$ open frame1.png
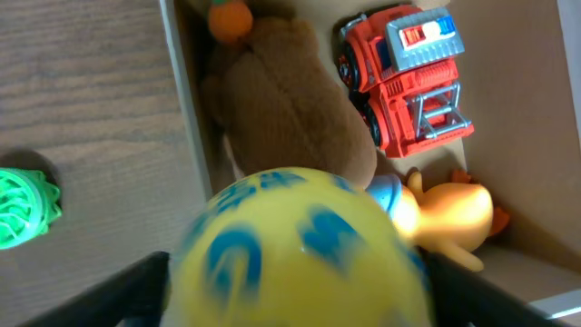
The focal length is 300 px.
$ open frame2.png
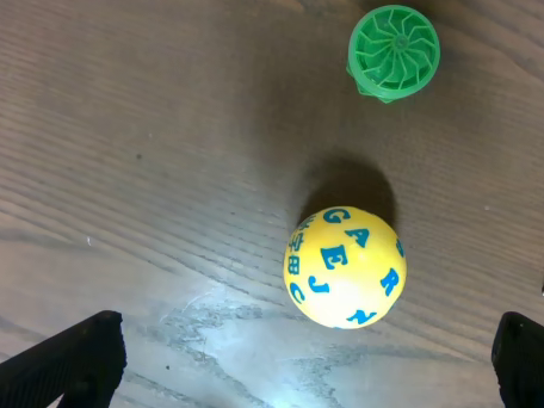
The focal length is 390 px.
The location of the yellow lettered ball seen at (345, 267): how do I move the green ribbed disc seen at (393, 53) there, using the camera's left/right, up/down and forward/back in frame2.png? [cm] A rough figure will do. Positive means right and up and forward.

-3, -11, -3

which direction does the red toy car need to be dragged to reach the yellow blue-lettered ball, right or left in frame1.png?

left

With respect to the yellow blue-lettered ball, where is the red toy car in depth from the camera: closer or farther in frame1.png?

farther

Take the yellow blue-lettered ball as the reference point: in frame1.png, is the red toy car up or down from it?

up

